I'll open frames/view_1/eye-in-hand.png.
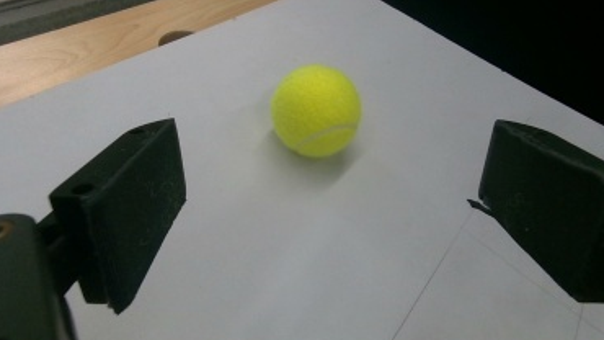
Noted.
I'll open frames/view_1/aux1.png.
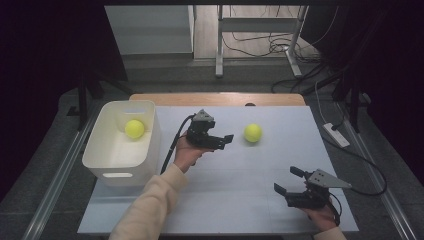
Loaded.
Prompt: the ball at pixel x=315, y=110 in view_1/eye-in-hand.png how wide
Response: Probably around 6.3 centimetres.

